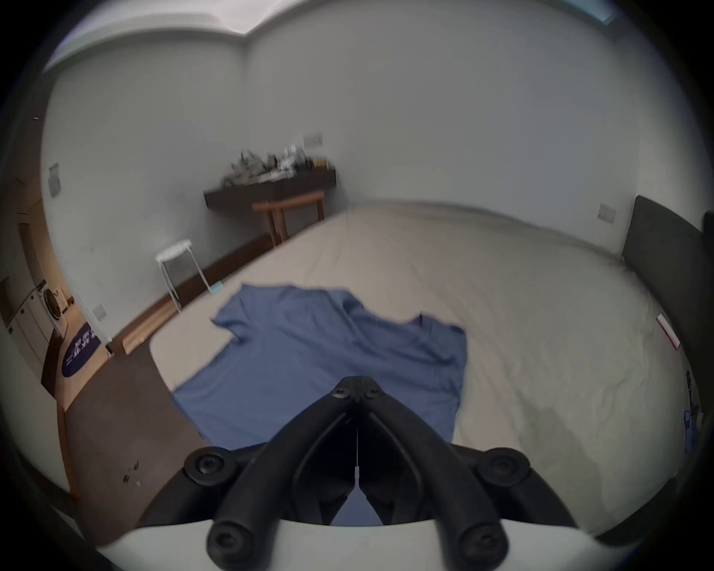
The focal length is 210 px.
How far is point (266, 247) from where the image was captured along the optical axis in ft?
6.828

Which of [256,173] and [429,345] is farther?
[256,173]

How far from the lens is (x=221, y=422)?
24.2cm

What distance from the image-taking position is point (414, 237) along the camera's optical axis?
80.1 centimetres

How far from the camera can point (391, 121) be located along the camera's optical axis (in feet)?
3.565

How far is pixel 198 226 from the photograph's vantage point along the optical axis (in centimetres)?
141.1

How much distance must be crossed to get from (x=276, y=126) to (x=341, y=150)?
71.0cm

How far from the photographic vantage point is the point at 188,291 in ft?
4.584

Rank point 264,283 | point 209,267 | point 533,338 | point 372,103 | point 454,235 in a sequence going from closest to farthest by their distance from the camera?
point 533,338
point 264,283
point 454,235
point 372,103
point 209,267

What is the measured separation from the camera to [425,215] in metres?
1.053

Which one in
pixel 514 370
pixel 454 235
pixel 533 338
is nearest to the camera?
pixel 514 370

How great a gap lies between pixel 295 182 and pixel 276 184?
5.23 inches

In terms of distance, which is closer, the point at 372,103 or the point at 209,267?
the point at 372,103

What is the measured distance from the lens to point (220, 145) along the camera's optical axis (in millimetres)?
1320

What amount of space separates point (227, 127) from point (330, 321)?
2.054 m

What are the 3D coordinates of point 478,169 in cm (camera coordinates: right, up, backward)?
(73.9, 71.5, -102.3)

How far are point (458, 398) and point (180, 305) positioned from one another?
1.864 meters

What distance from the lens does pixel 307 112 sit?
1.245 metres

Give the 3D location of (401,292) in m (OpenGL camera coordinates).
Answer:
(0.108, -0.015, -0.510)

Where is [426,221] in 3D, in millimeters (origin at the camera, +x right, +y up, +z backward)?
(339, 316, -965)

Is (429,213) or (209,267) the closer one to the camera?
(429,213)

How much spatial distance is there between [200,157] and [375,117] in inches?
55.86

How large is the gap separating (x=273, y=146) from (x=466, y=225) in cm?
170.4
